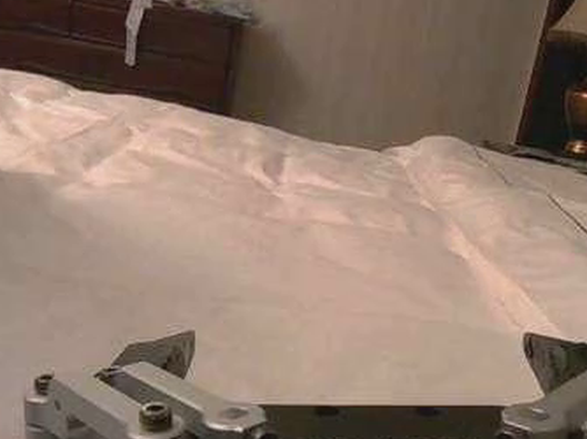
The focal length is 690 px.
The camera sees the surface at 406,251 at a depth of 3 feet.
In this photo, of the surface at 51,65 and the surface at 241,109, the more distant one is the surface at 241,109.
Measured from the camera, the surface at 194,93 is 11 feet away.
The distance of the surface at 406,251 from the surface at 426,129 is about 10 feet.
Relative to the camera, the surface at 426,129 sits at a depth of 12 feet.
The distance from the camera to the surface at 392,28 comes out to 12 feet.
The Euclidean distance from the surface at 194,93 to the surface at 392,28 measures 4 feet.
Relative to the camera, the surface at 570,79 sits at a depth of 11 feet.
